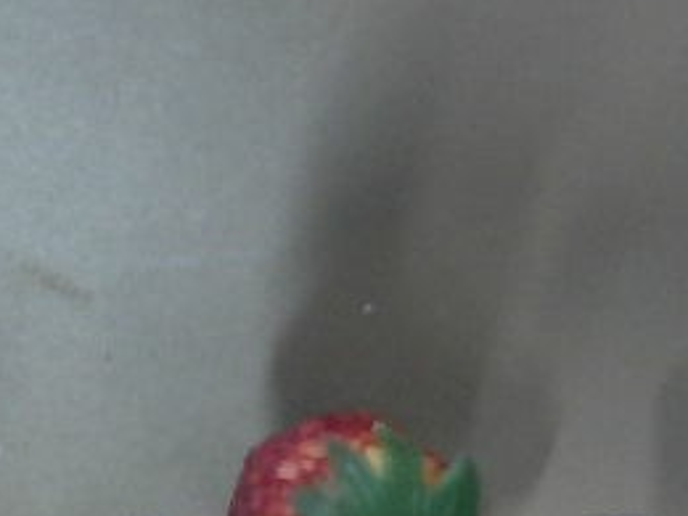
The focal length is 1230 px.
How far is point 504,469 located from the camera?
172mm

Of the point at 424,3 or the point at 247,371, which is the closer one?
the point at 424,3

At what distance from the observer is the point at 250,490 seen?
0.157 metres

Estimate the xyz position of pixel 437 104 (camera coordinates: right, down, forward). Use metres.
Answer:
(0.012, -0.019, 0.154)

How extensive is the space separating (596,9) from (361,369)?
0.057 meters

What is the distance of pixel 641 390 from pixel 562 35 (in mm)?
49

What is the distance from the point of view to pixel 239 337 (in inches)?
6.64

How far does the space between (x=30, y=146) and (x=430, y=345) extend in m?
0.059

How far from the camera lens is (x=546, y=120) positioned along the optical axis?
0.153 meters

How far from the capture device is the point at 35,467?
18.0 cm

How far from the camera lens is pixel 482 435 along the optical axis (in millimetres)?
171

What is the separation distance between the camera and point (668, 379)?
0.165 m

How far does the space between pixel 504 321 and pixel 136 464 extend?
5.7cm

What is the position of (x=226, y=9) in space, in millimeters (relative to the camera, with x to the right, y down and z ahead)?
(-15, -31, 151)

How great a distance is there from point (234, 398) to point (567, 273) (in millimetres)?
49

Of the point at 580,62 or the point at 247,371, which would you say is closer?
the point at 580,62

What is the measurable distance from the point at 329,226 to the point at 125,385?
0.038 meters

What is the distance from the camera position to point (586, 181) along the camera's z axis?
15.6cm

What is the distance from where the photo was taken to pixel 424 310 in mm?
165

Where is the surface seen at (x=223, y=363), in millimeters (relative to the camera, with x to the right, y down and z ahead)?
(-17, 14, 170)
